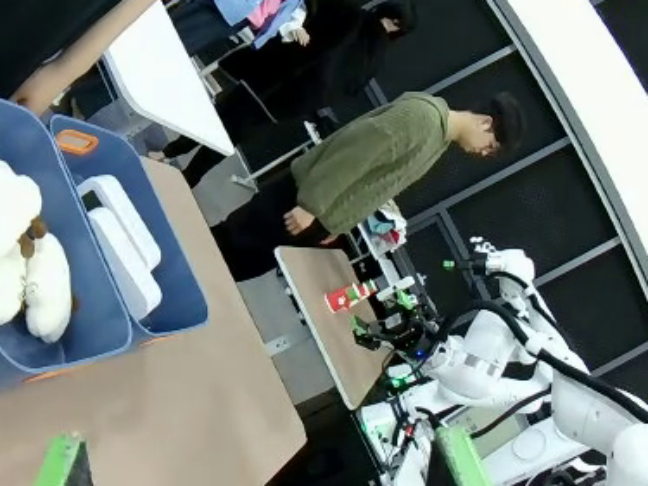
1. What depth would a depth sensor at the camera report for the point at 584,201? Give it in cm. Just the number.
419.4
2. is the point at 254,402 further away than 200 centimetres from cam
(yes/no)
no
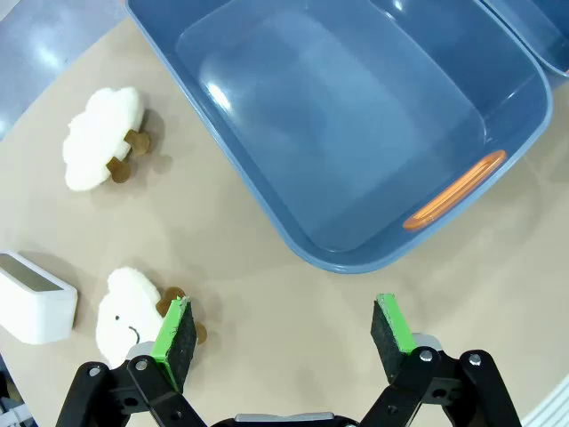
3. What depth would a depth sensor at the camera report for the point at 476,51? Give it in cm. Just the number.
18.7
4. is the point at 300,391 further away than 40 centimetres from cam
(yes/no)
no
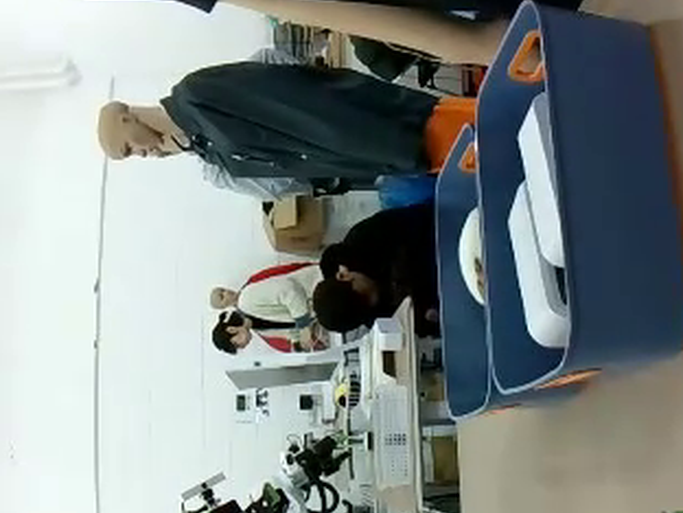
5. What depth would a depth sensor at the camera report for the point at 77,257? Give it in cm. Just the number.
443.9
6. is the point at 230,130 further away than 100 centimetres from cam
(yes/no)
yes
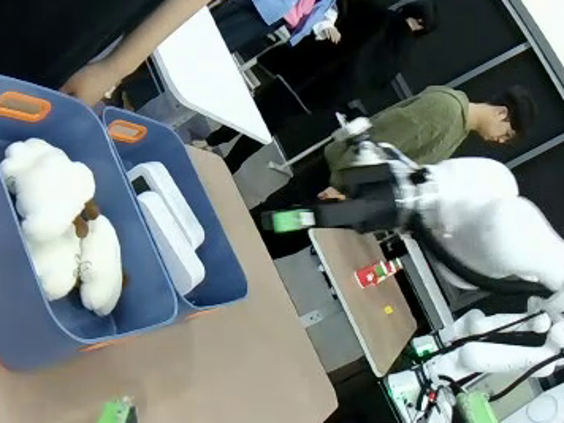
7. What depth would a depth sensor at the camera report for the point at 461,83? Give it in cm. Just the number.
416.4
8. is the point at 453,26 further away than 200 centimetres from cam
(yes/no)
yes
